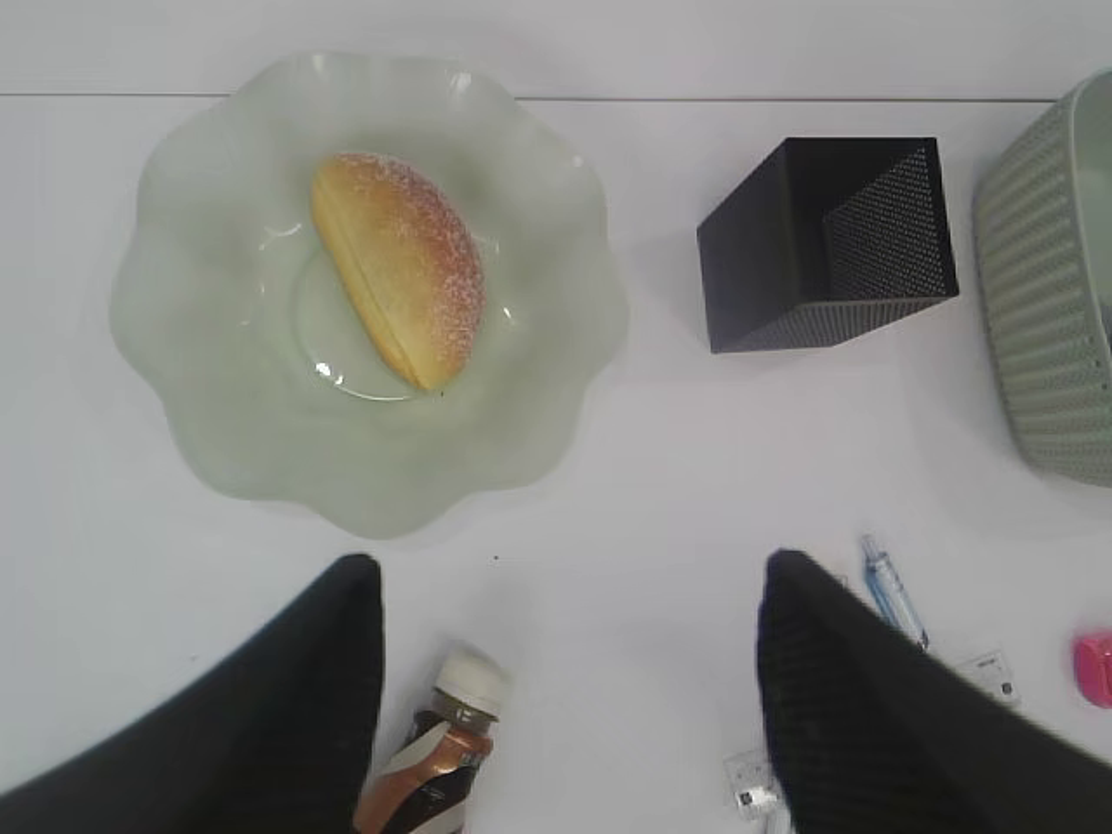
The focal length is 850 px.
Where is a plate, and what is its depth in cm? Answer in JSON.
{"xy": [228, 435], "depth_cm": 36.8}
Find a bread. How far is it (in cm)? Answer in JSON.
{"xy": [402, 263], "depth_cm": 37.0}
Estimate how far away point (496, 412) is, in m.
0.416
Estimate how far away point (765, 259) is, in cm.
38.4
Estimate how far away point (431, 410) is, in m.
0.422
